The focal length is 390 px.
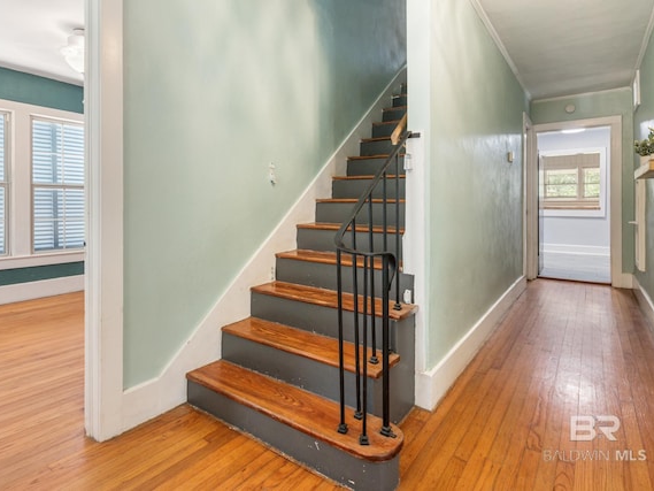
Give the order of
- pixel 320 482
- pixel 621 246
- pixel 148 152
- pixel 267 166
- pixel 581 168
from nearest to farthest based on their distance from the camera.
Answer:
pixel 320 482 → pixel 148 152 → pixel 267 166 → pixel 621 246 → pixel 581 168

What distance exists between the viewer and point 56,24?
3.38 metres

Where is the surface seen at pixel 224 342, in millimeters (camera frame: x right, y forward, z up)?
(-595, 2230, -560)

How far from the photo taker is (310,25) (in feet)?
9.69

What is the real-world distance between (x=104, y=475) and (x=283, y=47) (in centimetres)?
260

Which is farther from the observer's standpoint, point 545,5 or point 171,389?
point 545,5

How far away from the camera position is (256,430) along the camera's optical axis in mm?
1754

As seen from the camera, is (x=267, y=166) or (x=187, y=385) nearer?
(x=187, y=385)

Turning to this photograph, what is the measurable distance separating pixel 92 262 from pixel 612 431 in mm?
2490

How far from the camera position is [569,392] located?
87.8 inches

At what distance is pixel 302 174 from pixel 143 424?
1908 millimetres

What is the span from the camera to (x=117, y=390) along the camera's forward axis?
174 cm

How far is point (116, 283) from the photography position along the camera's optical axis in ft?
5.62

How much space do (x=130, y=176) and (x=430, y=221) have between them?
151 centimetres

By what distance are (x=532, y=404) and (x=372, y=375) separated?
105 cm

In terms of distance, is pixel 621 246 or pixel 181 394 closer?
pixel 181 394

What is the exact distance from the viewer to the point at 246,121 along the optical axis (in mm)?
2372

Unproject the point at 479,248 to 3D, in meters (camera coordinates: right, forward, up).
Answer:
(1.19, 3.04, -0.03)

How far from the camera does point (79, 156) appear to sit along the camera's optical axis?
16.2 ft

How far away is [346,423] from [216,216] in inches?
51.4

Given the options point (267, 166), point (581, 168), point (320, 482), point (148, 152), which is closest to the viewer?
point (320, 482)

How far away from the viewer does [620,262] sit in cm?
514

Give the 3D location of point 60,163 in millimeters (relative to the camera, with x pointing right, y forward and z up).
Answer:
(-3347, 4762, 1025)
